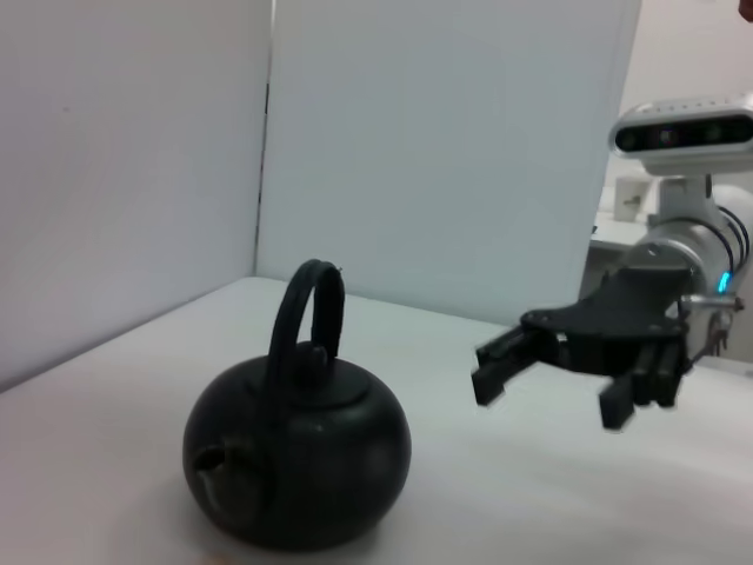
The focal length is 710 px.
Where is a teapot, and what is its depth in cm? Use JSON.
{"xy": [300, 453], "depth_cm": 37.5}
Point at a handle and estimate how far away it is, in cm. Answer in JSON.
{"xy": [328, 308], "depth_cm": 44.3}
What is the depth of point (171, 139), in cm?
69.7
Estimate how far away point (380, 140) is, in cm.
83.5
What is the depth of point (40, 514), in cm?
41.6
